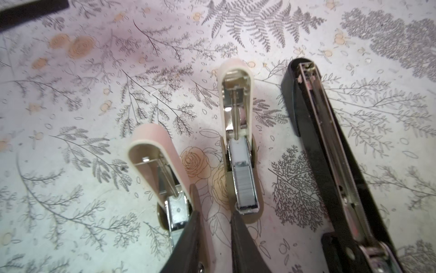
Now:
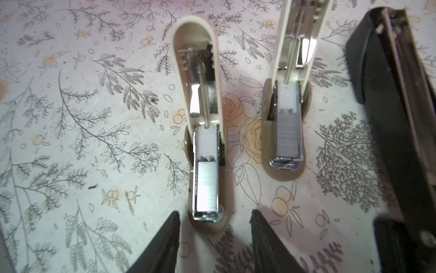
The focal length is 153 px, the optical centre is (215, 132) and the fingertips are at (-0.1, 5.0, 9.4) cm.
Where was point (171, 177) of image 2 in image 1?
[154, 243]
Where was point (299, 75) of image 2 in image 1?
[246, 130]
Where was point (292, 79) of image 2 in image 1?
[241, 134]
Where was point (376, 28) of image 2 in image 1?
[297, 78]
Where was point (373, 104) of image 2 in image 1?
[305, 138]
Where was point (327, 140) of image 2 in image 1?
[278, 175]
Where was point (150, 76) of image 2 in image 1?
[116, 144]
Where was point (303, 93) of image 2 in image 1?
[250, 146]
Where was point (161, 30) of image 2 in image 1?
[119, 92]
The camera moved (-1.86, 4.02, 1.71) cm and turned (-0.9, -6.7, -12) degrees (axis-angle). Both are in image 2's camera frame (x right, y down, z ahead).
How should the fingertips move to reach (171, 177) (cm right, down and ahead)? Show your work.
Match in image 1: (154, 243)
Lens distortion: small, but non-square pixels can throw off triangulation
Depth ≈ 11.4 cm
Right of the camera ≈ -3.2 cm
Down from the camera ≈ 3.1 cm
Offset = (right, down, depth) − fingertips = (-3.2, 3.1, 11.4) − (-0.1, 5.0, 9.4) = (-3.1, -1.9, 2.0) cm
Between the fingers? no
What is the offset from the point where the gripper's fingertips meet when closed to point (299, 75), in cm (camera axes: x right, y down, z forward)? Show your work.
Match in image 1: (246, 130)
Lens distortion: small
Without the rotation = (246, 130) rotated by (0.9, 6.7, 12) degrees = (265, 136)
Shift in y = 136 − 75 = 61 px
Pixels from centre = 136 − 132 = 4 px
Depth = (focal length × move down − pixels from centre × move ahead) ÷ shift = (153 × 4.02 − 4 × 1.71) ÷ 61 = (615.06 − 6.84) ÷ 61 = 608.22 ÷ 61 = 10.0 cm
Right of the camera ≈ 5.5 cm
Down from the camera ≈ -3.5 cm
Offset = (right, down, depth) − fingertips = (5.5, -3.5, 10.0) − (-0.1, 5.0, 9.4) = (5.6, -8.5, 0.6) cm
Between the fingers? no
